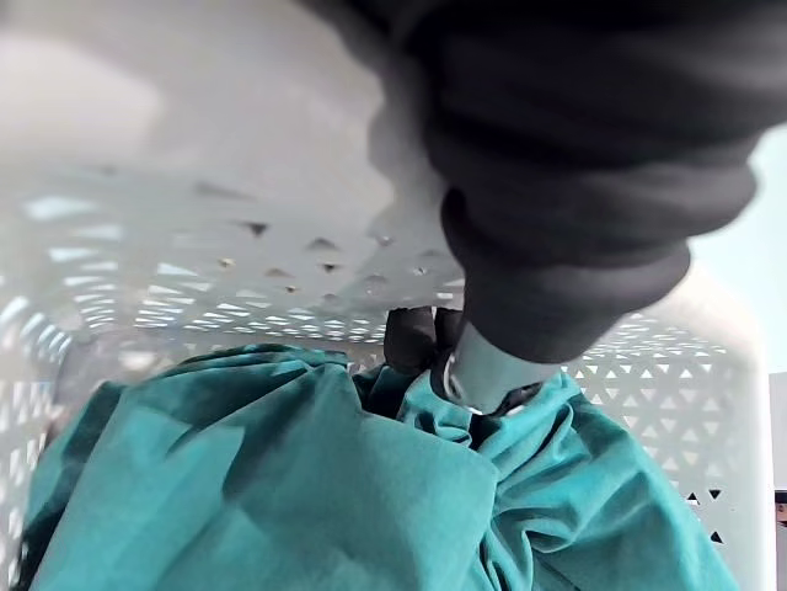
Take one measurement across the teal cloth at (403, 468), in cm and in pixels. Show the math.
True size ~ 20.8 cm
Endpoints: (38, 468), (658, 468)
Apparent size = 658 - 38 = 620 px
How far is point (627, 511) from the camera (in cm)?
13.6
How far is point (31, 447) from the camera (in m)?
0.113
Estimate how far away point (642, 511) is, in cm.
13.3
